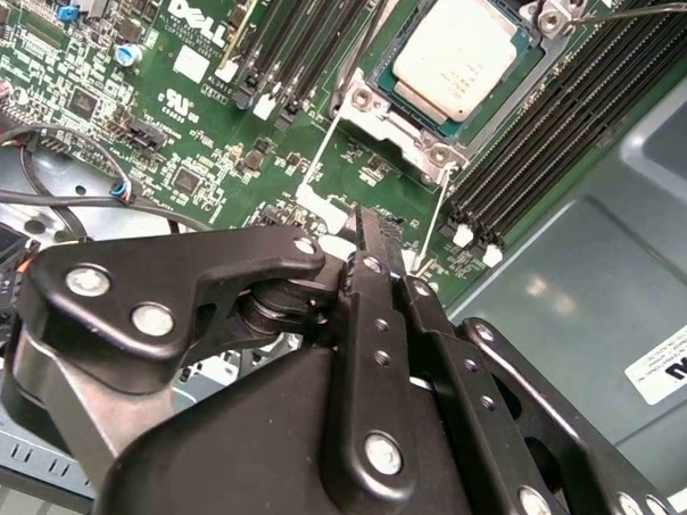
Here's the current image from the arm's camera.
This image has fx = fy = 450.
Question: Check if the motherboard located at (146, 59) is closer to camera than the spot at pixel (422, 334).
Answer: nope

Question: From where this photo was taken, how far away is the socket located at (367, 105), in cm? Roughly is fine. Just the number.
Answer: 21

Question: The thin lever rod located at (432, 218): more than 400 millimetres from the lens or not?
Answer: nope

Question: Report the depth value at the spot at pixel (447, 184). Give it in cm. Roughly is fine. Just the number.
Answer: 23

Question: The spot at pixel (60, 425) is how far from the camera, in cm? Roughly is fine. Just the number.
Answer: 7

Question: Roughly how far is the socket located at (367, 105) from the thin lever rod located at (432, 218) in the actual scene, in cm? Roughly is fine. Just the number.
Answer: 7

